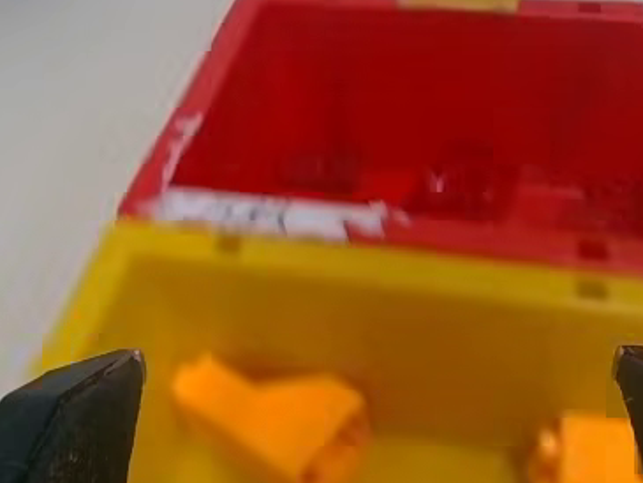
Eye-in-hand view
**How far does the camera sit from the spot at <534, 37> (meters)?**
That's 0.236 meters.

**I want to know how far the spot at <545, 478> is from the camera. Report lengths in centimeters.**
I'd estimate 17.2 centimeters.

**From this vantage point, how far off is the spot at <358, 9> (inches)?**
The camera is 9.6 inches from the spot at <358, 9>.

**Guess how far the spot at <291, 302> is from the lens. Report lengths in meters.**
Approximately 0.173 meters.

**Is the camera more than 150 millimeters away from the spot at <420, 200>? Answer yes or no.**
Yes

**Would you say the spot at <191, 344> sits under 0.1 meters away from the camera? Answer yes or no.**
No

